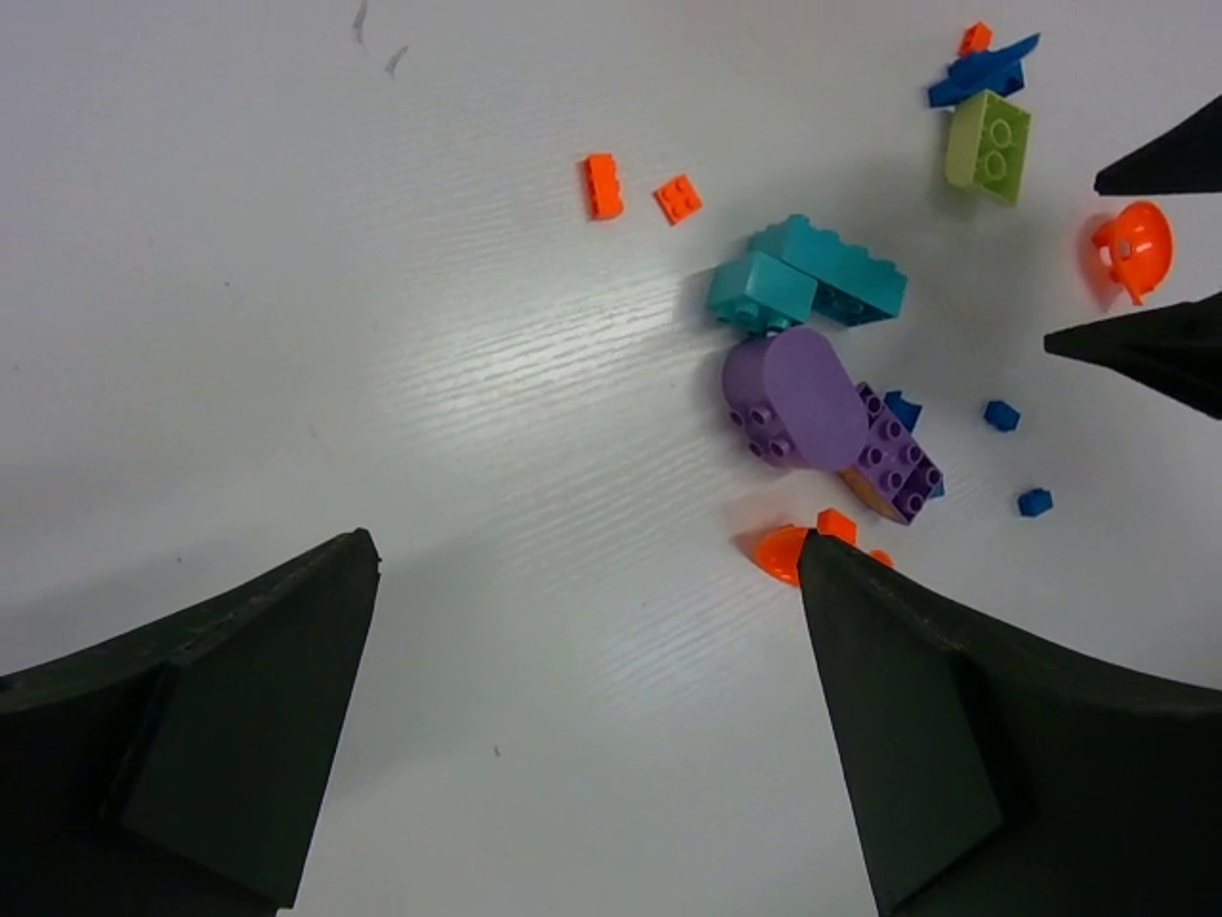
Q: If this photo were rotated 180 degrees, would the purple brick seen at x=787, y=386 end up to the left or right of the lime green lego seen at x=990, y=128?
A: right
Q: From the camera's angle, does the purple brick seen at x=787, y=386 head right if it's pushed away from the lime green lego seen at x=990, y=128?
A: no
